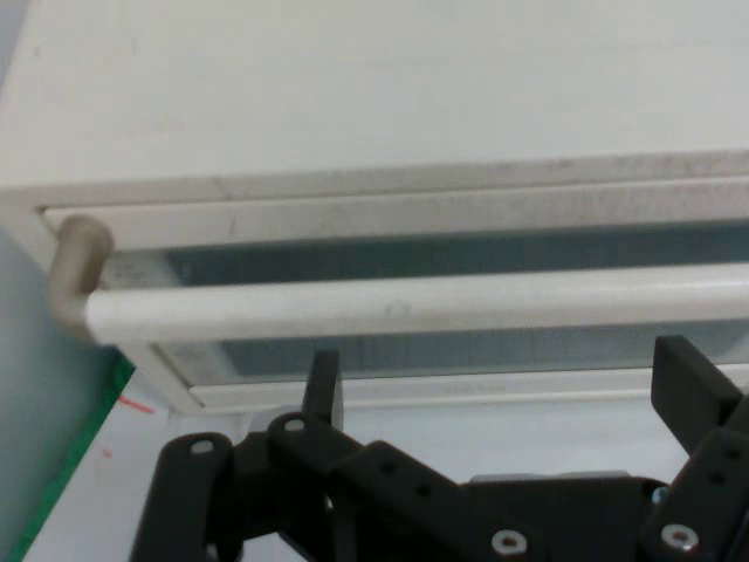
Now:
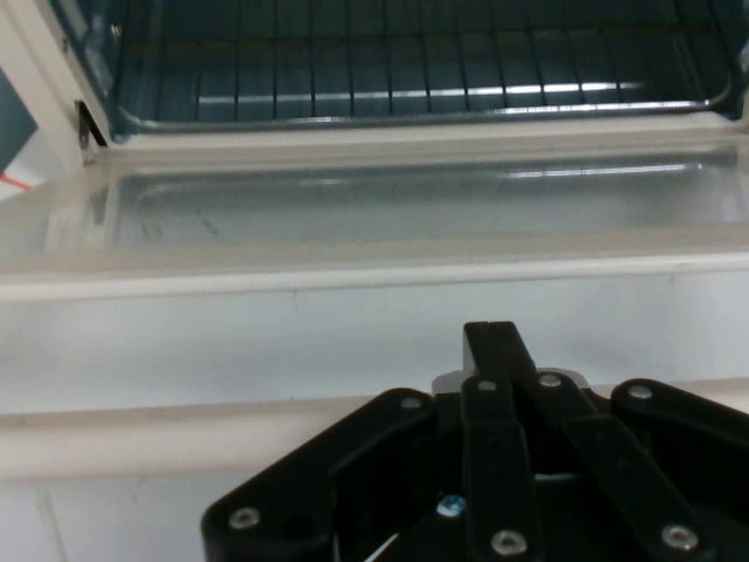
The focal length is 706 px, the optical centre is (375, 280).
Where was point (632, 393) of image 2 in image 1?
on the gripper
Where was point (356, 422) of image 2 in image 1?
on the gripper
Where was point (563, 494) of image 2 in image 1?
on the gripper
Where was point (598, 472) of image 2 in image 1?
on the gripper
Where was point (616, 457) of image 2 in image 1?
on the gripper
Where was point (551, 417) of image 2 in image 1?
on the gripper
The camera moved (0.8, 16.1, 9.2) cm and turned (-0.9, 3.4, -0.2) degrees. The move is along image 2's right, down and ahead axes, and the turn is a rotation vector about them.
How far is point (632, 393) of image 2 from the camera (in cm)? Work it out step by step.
In image 1: it moves with the camera, so can't triangulate
Estimated depth ≈ 14.4 cm
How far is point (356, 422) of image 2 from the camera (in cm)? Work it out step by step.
In image 1: it moves with the camera, so can't triangulate
Estimated depth ≈ 13.5 cm
